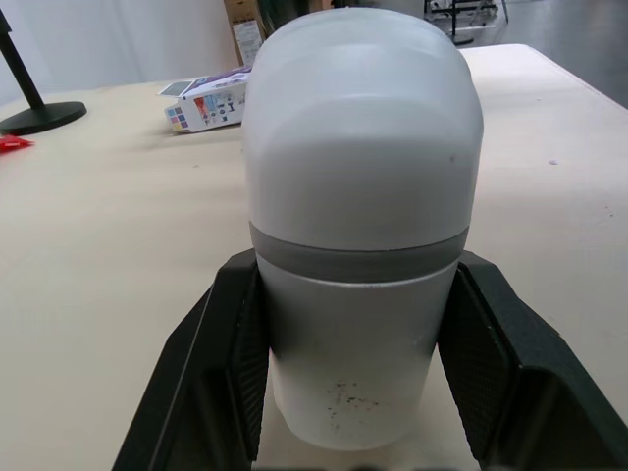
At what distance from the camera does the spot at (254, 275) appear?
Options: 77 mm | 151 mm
77 mm
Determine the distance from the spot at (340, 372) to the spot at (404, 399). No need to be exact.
21 mm
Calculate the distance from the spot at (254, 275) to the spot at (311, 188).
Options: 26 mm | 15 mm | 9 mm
26 mm
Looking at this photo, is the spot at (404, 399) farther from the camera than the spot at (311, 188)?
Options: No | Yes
Yes
